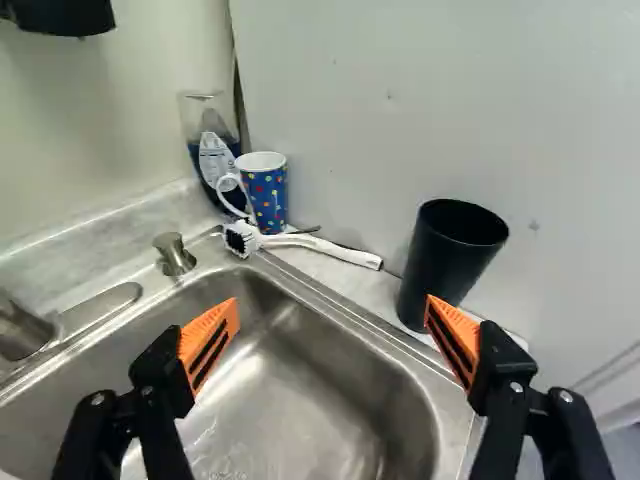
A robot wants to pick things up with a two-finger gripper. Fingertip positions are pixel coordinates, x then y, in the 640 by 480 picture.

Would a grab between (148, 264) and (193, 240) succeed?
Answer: Yes

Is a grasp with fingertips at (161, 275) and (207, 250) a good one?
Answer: No

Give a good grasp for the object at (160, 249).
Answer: [[153, 261], [193, 245]]

